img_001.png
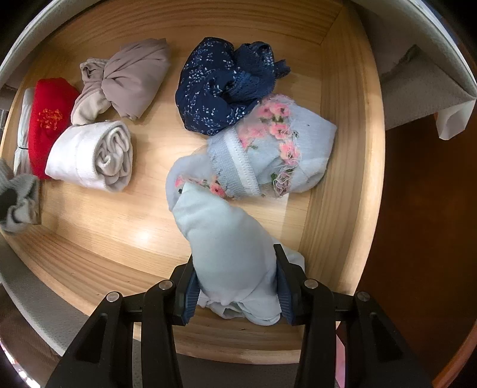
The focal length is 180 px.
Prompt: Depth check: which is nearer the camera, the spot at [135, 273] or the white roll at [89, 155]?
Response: white roll at [89, 155]

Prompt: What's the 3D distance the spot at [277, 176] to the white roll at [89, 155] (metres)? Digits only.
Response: 0.131

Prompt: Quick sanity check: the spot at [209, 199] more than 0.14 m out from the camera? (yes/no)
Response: no

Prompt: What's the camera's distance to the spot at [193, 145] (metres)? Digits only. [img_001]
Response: 0.140

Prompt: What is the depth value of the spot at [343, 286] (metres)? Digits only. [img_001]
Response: 0.079

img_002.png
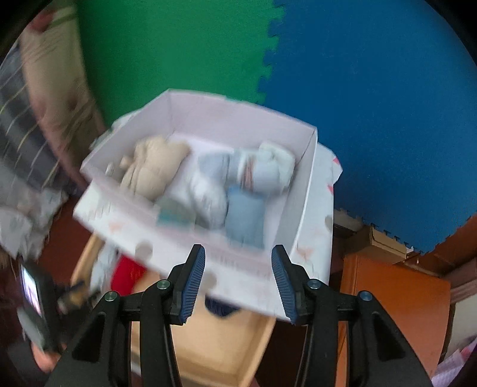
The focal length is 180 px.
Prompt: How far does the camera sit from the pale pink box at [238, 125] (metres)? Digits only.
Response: 0.303

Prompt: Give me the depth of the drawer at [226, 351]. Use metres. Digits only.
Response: 0.277

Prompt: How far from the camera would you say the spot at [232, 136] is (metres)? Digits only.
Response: 0.328

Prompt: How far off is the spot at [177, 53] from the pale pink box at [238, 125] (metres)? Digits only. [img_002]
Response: 0.277

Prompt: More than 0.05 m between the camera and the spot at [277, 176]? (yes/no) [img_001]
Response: yes

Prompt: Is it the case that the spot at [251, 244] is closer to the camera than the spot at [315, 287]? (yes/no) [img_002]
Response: no

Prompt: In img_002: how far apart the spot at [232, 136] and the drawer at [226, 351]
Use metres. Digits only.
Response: 0.425

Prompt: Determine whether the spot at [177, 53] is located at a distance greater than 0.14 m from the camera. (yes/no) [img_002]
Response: yes

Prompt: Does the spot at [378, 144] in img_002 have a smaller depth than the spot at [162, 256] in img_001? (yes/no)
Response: no

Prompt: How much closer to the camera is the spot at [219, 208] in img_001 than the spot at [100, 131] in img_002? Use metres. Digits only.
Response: 0.480

